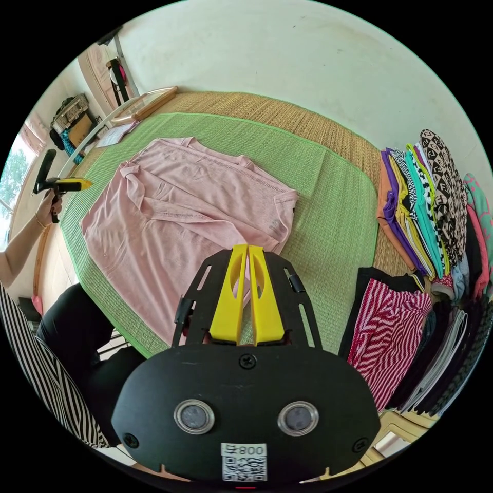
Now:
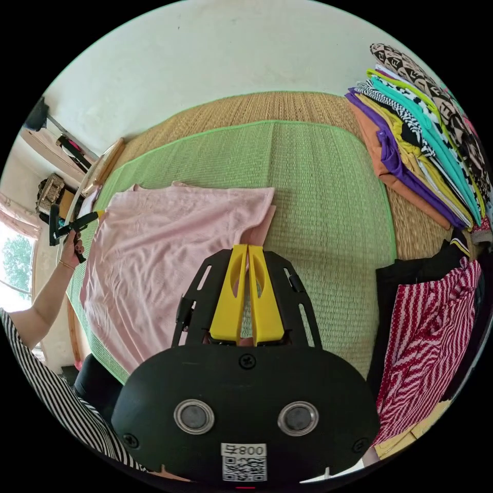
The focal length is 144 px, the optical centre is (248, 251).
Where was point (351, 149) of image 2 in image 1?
[367, 193]
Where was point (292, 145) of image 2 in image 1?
[333, 173]
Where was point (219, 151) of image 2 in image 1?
[281, 150]
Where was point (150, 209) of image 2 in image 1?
[210, 166]
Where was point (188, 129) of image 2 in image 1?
[254, 115]
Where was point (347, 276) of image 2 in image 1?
[342, 265]
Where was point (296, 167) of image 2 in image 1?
[331, 190]
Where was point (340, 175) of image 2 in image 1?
[354, 207]
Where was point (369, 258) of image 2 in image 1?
[356, 260]
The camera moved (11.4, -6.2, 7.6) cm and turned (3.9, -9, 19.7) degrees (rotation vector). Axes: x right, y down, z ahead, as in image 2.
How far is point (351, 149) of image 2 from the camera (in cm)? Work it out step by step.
Match in image 1: (367, 193)
Lens distortion: too large to triangulate
Estimated depth ≈ 19.3 cm
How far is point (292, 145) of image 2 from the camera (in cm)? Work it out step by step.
Match in image 1: (333, 173)
Lens distortion: too large to triangulate
Estimated depth ≈ 22.7 cm
